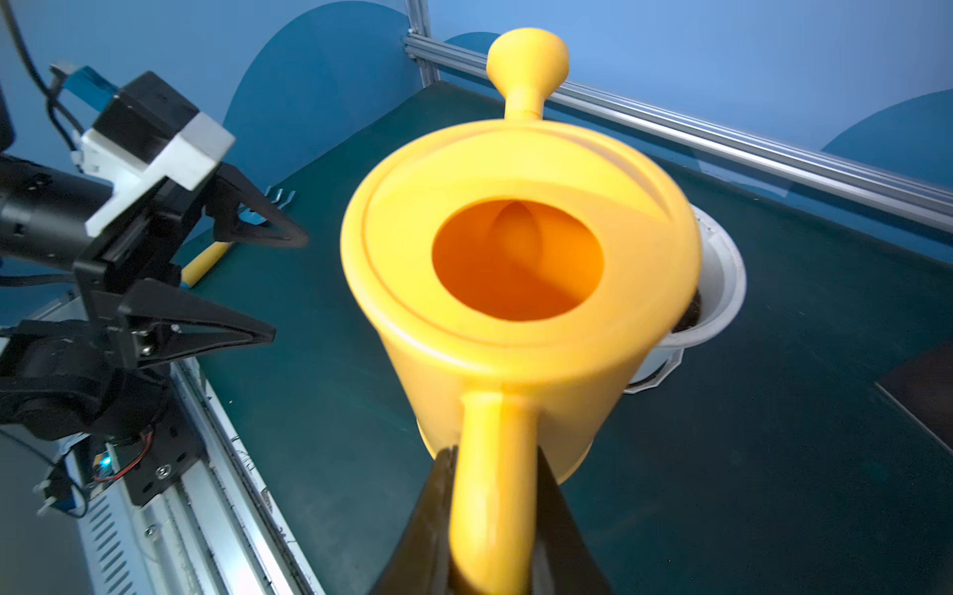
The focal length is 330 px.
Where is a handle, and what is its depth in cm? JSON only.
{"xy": [494, 484], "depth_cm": 5.4}
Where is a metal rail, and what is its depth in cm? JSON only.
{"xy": [785, 162], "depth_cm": 46.5}
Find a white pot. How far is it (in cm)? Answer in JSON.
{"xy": [722, 281], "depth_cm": 29.4}
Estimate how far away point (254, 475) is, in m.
0.365
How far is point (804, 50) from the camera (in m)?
0.406
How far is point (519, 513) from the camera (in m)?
0.052
